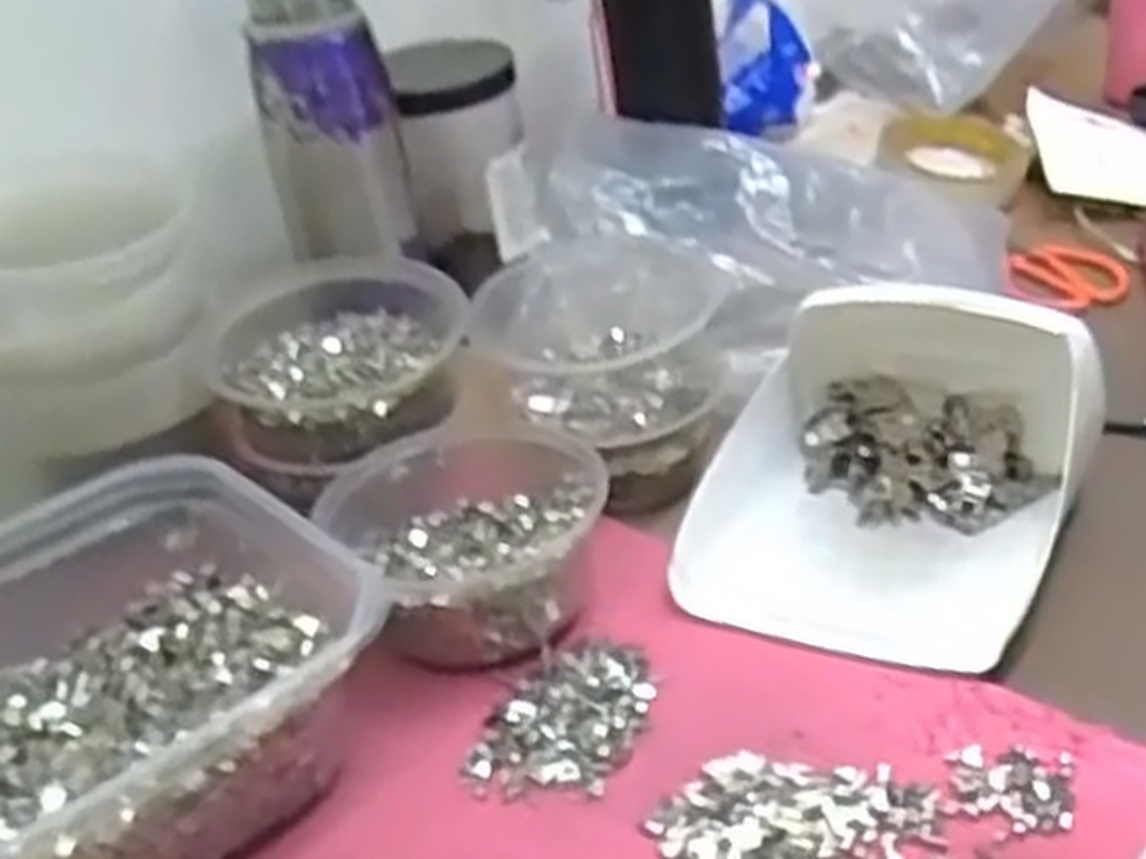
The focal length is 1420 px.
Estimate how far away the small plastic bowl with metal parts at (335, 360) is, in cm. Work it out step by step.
Edges: (205, 345), (460, 343)
Actual span ≈ 11.9 cm
Span in the image = √((460 − 205)² + (345 − 343)²) = 255 px
Distance from the camera = focal length × actual span / span in the image = 1420 × 11.9 / 255 = 66.3 cm
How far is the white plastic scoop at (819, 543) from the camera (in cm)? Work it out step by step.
Edges: (966, 291), (821, 650)
Actual span ≈ 16.7 cm
Span in the image = √((966 − 821)² + (650 − 291)²) = 387 px
Distance from the camera = focal length × actual span / span in the image = 1420 × 16.7 / 387 = 61.3 cm
